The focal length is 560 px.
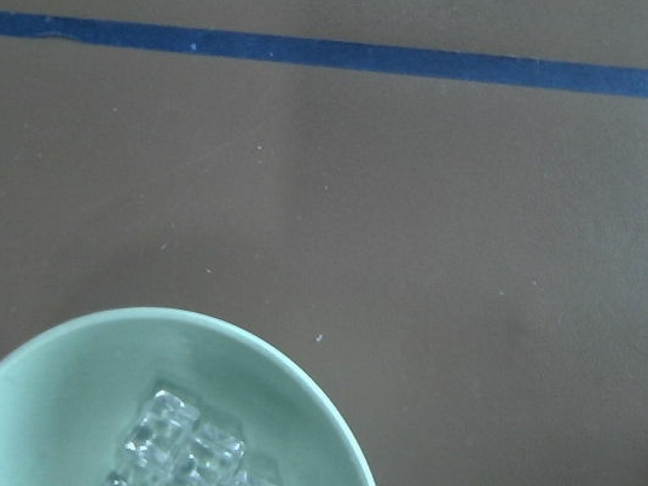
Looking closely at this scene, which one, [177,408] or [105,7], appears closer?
[177,408]

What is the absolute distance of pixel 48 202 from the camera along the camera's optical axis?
0.218m

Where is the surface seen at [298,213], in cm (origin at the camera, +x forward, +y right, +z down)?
(20.6, -1.0, -1.1)

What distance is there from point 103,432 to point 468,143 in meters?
0.161

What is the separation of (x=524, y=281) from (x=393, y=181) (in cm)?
5.8

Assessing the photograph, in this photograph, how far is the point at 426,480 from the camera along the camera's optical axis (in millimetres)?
196

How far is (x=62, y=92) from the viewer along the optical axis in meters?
0.220

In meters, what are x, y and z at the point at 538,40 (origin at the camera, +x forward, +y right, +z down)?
(0.199, 0.077, -0.072)

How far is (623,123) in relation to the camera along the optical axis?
19.5cm

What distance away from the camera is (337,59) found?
0.208 metres

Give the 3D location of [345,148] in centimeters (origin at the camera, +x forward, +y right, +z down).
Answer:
(20.6, 0.8, -3.5)

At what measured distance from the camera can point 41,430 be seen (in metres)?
0.180

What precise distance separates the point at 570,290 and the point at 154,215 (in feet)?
0.504

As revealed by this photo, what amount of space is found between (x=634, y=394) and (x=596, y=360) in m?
0.017

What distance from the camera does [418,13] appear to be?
0.205 metres

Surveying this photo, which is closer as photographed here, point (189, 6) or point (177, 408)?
point (177, 408)

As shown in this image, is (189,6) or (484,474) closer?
(484,474)

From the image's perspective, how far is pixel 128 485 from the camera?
0.191 m

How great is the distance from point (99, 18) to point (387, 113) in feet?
0.387

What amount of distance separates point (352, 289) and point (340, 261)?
0.011 metres

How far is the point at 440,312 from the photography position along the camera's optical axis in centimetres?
19.8
